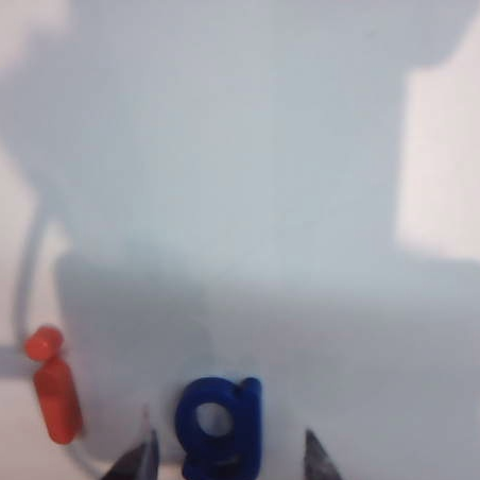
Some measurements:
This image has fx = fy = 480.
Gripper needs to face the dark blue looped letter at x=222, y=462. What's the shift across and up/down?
Left: 0.6 cm, then down: 3.6 cm.
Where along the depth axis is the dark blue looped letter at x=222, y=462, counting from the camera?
13.3 cm.
